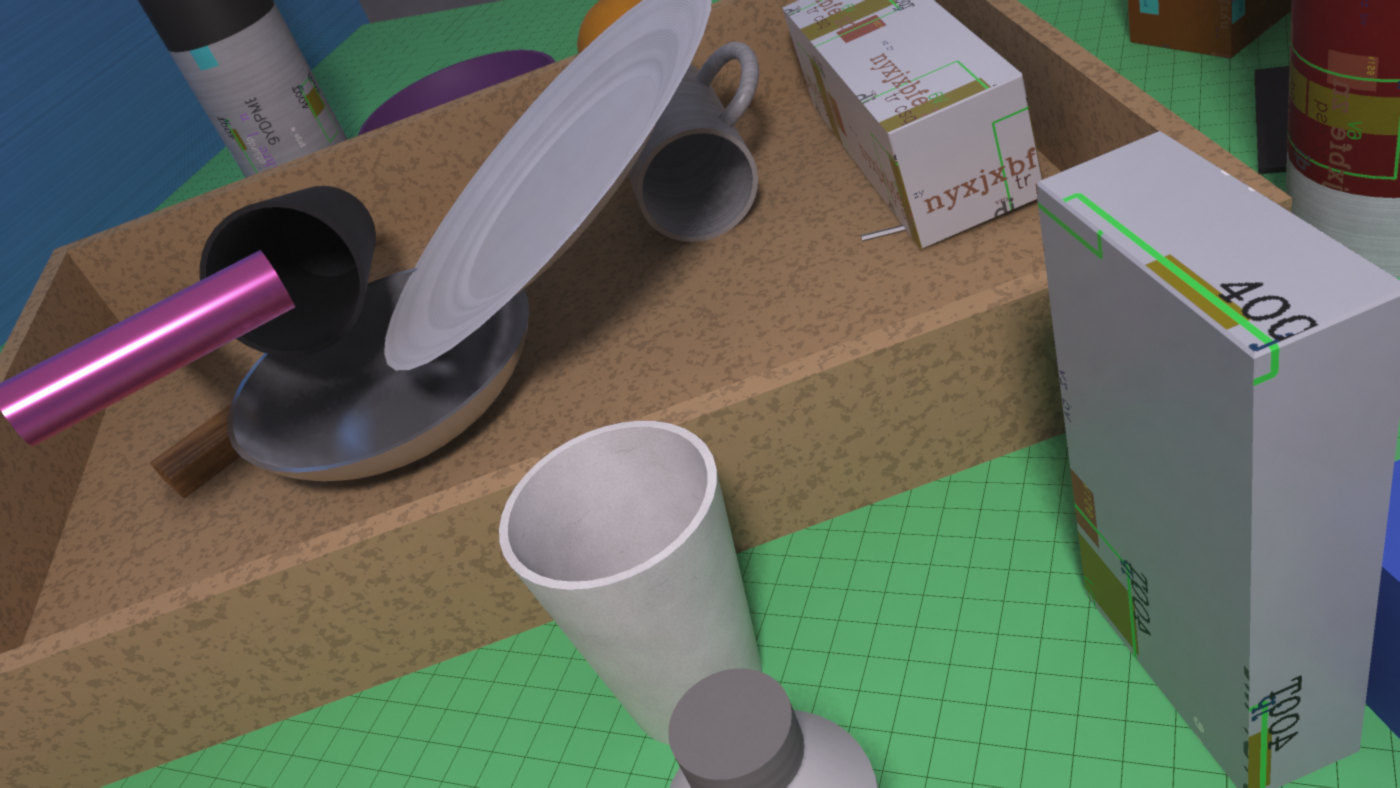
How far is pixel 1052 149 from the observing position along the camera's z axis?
617 millimetres

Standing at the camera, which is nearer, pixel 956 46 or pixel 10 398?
pixel 10 398

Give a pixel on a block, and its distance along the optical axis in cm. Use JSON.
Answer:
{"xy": [197, 456], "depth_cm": 61.9}

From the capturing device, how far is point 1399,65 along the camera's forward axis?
432mm

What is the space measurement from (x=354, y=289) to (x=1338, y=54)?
0.49 meters

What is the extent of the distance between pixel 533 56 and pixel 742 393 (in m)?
0.54

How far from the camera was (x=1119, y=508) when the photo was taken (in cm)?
34.5

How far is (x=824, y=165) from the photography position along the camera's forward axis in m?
0.69

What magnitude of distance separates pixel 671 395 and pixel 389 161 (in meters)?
0.31

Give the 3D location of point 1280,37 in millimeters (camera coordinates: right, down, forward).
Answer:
(333, -205, 661)

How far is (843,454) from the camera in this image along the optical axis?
45.8cm

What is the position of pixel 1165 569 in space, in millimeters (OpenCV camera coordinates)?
(133, 50, 330)

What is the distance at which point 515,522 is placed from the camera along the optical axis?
38.1 centimetres

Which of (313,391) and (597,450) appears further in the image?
(313,391)

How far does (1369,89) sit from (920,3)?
0.857ft

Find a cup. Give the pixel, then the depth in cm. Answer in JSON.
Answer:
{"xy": [302, 264], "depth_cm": 68.4}

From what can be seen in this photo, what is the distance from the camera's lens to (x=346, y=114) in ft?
3.31

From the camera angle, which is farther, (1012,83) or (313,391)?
(313,391)

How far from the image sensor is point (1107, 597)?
0.39 m
